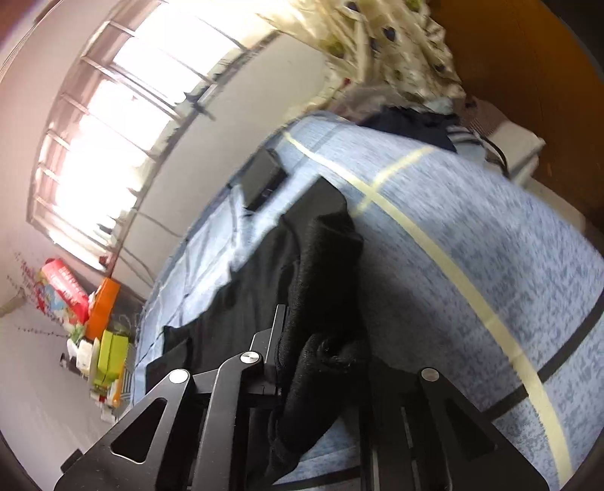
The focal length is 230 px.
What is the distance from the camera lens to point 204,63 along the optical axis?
1.464ft

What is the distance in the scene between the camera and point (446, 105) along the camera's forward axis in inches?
16.73

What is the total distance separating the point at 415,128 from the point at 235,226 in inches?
16.42

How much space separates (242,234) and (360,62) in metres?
0.491

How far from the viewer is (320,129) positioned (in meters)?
0.314

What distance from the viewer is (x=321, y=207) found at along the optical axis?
171 millimetres

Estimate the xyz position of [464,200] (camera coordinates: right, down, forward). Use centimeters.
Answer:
(9.2, -2.9, 10.5)

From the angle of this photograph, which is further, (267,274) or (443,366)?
(267,274)

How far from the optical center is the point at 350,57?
406 millimetres

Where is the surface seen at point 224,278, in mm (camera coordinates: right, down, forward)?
(-94, 32, 275)

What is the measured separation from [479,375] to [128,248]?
3.099 ft

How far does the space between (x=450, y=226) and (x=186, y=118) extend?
692mm

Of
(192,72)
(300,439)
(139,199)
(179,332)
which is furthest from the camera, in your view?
(139,199)

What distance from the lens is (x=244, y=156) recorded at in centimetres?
62.2

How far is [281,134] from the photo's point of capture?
0.422 meters

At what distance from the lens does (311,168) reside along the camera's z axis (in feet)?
0.856

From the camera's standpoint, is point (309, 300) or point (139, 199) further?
point (139, 199)

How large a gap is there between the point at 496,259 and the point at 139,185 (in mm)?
833

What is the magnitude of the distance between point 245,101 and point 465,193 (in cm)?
62.0

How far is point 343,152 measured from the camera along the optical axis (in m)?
0.223

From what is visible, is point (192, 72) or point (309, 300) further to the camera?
point (192, 72)

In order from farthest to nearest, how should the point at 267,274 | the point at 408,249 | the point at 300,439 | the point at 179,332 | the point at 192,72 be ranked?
the point at 192,72, the point at 179,332, the point at 267,274, the point at 408,249, the point at 300,439

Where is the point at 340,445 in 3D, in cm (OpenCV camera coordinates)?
(2.0, 9.6, 8.6)
